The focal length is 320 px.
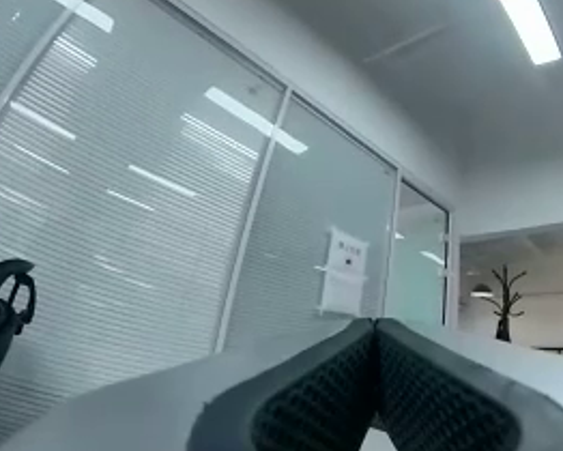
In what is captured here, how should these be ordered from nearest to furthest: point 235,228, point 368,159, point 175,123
point 175,123
point 235,228
point 368,159

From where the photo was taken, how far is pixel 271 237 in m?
1.575

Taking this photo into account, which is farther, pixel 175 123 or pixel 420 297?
pixel 420 297

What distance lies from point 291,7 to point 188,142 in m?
1.121

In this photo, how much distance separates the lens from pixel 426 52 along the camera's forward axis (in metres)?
2.290

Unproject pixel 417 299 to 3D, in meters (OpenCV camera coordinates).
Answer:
(0.966, 0.575, 2.245)

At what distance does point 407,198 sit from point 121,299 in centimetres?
191.4

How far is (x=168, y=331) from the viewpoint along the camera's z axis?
1.273m

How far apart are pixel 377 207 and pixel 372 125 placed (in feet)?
1.896

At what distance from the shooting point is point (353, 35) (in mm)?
2040

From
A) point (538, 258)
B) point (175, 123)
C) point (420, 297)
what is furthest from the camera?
point (538, 258)

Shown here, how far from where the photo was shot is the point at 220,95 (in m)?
1.463

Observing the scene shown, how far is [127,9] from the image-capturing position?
121.0cm

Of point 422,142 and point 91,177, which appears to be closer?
point 91,177

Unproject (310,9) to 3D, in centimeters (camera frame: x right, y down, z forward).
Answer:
(12.5, -138.3, 181.0)

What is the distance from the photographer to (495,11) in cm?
173.6

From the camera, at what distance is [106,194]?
1.179m

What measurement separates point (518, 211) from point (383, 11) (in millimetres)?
2057

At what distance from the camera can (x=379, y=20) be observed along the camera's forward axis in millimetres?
2154

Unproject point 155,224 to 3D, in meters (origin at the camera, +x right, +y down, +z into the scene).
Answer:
(-0.483, 0.004, 1.281)

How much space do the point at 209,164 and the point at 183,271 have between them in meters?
0.457

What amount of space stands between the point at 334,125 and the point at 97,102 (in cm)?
125.5

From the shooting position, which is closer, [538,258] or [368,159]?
[368,159]
